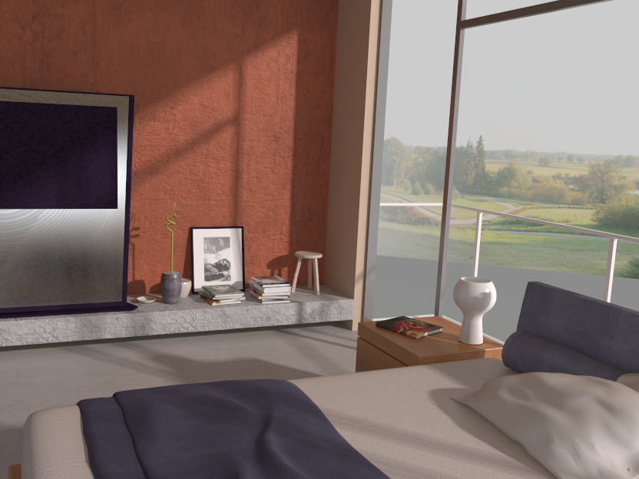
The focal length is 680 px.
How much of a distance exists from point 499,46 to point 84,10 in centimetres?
1819

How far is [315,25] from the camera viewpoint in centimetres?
581

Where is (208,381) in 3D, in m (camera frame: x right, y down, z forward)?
(-0.73, 0.93, 4.45)

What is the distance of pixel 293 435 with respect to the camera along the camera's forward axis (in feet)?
7.75

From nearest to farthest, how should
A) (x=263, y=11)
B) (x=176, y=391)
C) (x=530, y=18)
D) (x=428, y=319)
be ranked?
1. (x=176, y=391)
2. (x=428, y=319)
3. (x=263, y=11)
4. (x=530, y=18)

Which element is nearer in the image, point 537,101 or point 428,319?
point 428,319

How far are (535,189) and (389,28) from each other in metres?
17.1

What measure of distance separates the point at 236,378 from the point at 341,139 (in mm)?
2354

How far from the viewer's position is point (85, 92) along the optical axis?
4.75 m

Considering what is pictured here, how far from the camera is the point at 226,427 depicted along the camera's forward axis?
2385mm

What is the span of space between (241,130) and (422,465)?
3.92m

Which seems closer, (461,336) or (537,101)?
(461,336)

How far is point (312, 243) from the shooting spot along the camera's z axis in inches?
241

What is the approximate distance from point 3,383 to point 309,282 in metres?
2.66

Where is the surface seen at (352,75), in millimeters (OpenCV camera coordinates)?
(271, -1367, 5675)

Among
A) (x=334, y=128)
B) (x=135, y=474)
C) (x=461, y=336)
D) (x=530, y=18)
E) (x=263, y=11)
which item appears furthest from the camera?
(x=530, y=18)

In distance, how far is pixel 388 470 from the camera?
222cm

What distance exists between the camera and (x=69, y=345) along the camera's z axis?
16.4ft

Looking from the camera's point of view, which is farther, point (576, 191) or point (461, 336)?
point (576, 191)

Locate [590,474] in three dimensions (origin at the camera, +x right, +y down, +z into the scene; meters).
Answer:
(0.86, 0.75, 2.22)

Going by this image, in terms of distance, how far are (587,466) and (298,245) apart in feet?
13.2

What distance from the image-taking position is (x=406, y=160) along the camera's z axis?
2230cm

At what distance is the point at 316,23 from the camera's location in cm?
581
